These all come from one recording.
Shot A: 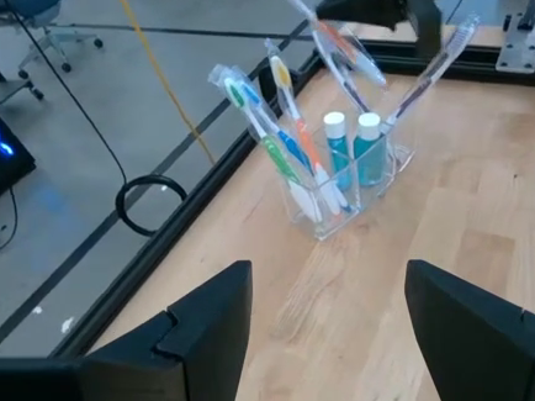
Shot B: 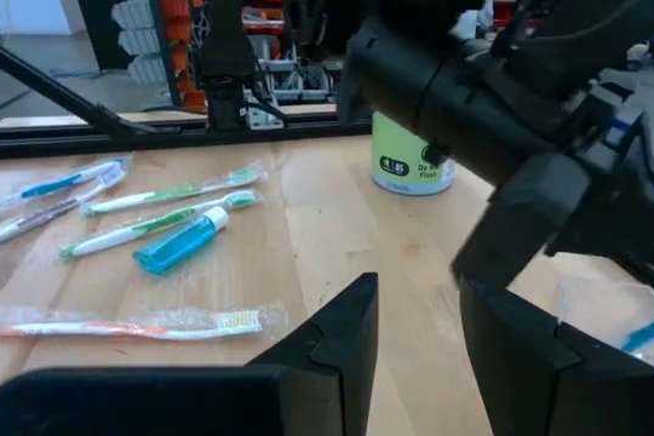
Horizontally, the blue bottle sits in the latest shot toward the left.
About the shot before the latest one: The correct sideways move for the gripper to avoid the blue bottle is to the left.
